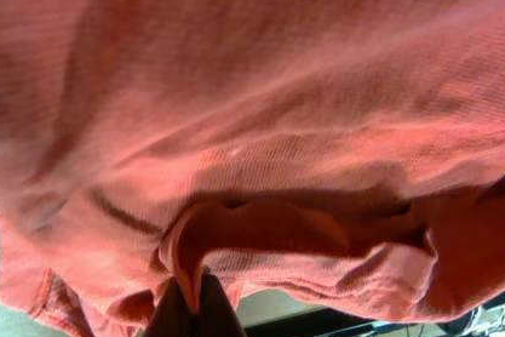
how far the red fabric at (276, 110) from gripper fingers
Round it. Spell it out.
five centimetres
